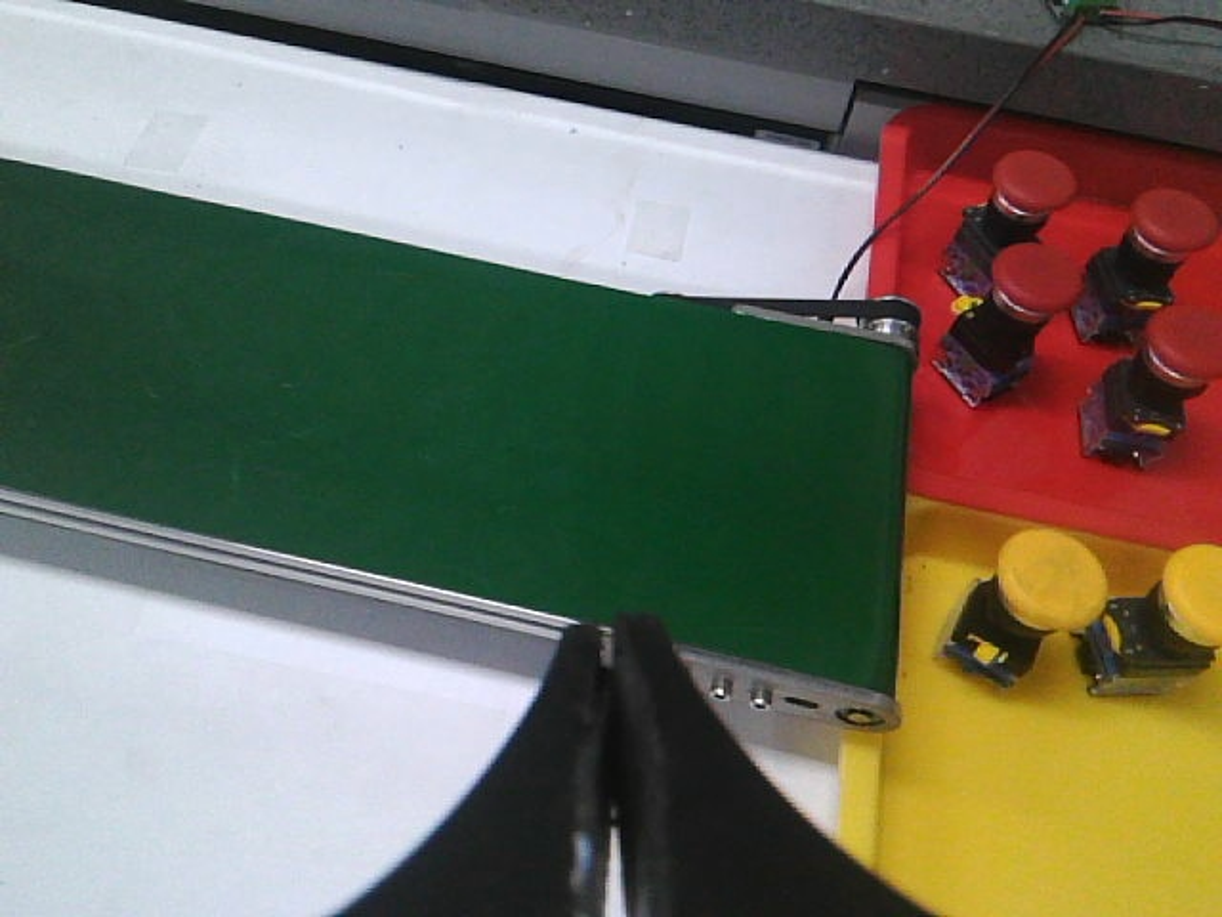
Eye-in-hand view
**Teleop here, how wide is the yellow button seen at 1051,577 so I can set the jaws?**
Roughly 0.036 m.

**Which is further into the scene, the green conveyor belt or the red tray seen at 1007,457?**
Farther: the red tray

